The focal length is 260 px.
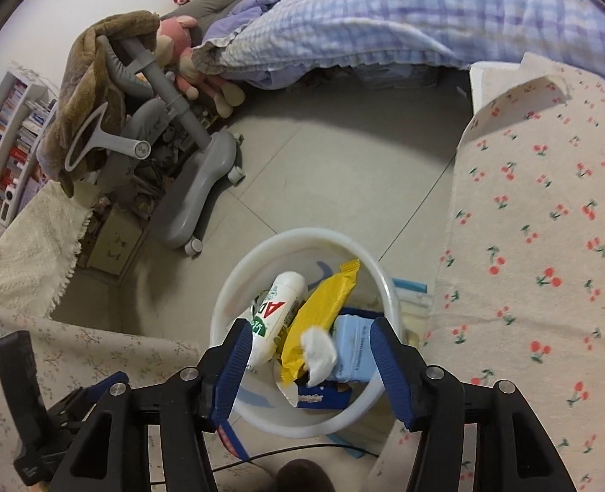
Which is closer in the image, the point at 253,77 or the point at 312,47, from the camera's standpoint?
the point at 312,47

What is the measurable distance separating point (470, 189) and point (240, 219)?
0.773 m

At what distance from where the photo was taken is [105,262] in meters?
1.239

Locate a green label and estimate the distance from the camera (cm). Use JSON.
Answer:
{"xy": [259, 327], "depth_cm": 24.2}

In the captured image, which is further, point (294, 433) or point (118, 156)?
point (118, 156)

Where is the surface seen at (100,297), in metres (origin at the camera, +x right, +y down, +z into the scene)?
(-1.228, 0.294, 1.185)

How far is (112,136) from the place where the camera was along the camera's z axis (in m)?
0.573

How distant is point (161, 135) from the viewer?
1364 mm

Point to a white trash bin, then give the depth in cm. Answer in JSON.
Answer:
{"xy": [227, 299], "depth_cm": 25.7}

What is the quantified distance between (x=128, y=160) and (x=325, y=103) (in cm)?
75.1

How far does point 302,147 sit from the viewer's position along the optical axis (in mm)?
846

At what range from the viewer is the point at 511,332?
0.108m

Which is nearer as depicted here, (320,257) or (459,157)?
(459,157)

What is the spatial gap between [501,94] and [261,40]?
818 mm

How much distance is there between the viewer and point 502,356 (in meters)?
0.106

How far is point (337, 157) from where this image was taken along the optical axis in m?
0.727

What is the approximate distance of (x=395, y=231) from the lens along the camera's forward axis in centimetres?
52.8

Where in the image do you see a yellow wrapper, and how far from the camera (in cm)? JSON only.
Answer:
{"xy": [323, 307], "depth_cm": 20.6}

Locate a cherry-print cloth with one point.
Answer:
(541, 257)

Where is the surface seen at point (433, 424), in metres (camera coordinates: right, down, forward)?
(0.034, 0.046, 0.049)

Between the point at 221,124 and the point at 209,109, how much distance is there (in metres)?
0.131

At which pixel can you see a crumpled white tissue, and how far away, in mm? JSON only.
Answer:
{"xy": [321, 351], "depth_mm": 174}
